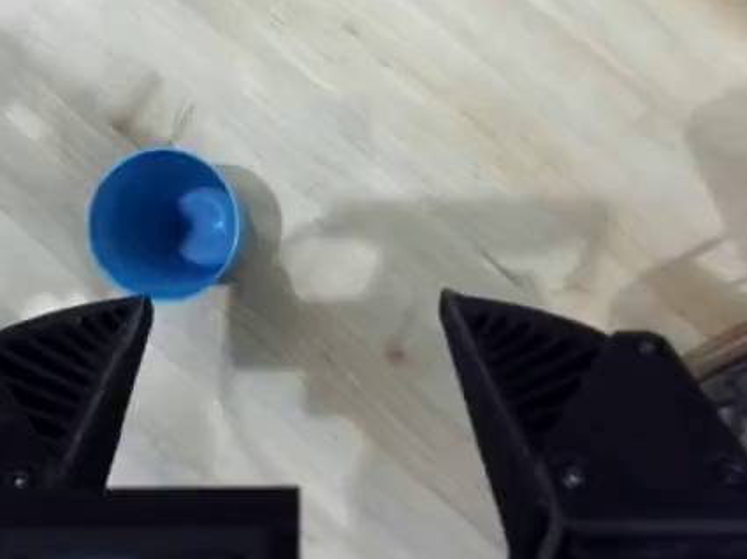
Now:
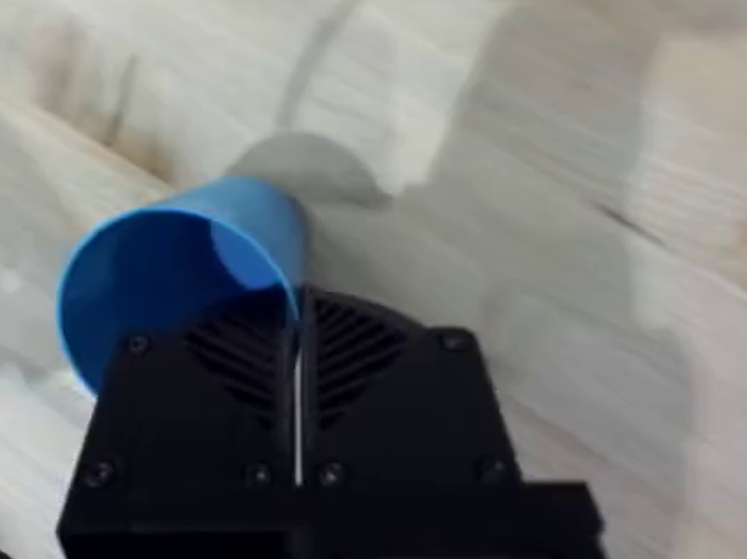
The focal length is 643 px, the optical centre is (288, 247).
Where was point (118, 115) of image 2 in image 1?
[170, 142]
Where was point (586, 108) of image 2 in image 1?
[481, 191]
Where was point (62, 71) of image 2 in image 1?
[136, 105]
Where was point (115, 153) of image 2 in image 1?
hidden
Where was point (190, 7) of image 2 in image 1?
[243, 83]
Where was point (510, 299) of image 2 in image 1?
[422, 312]
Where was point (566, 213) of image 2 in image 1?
[464, 256]
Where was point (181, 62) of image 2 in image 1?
[228, 115]
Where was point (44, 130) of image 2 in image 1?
[108, 143]
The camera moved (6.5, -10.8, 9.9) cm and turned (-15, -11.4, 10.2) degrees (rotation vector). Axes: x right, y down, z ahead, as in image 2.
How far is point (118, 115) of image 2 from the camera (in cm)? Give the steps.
In image 1: (170, 142)
Lens distortion: small
Without the rotation = (170, 142) rotated by (15, 11.4, -10.2) degrees = (262, -25)
Shift in x = 262 - 118 = 144 px
Pixels from centre = 262 - 288 = -26 px
Depth = (focal length * move right - pixels from centre * move ahead) / shift = (643 * 6.5 - (-26) * 9.9) / 144 = (4179.5 - (-257.4)) / 144 = 4436.9 / 144 = 30.8 cm
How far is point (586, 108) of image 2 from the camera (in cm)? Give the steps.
In image 1: (481, 191)
Lens distortion: small
Without the rotation = (481, 191) rotated by (15, 11.4, -10.2) degrees = (619, -52)
Shift in y = -52 - 108 = -160 px
Pixels from centre = -52 - 247 = -299 px
Depth = (focal length * move down - pixels from centre * move ahead) / shift = (643 * (-10.8) - (-299) * 9.9) / (-160) = (-6944.4 - (-2960.1)) / (-160) = -3984.3 / (-160) = 24.9 cm
